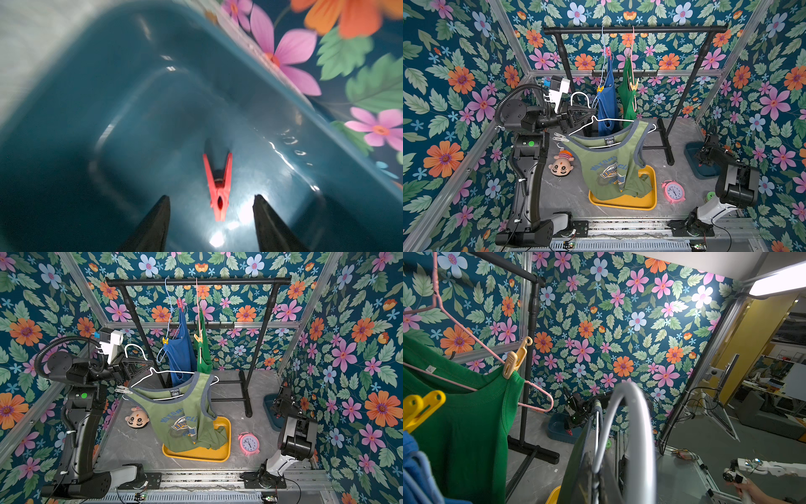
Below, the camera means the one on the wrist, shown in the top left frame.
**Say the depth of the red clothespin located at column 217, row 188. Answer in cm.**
I'd estimate 13.4cm.

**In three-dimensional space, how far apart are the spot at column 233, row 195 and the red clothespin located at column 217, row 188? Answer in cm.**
That's roughly 2.0cm.

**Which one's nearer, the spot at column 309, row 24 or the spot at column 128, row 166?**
Looks like the spot at column 309, row 24.

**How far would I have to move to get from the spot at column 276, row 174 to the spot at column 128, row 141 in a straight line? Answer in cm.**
Around 15.5cm, point to point.

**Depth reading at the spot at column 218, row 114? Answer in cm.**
14.7cm from the camera.

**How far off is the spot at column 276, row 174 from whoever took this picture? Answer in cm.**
It's roughly 14.3cm from the lens.

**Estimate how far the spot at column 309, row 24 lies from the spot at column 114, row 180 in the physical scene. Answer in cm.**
It comes to 22.5cm.

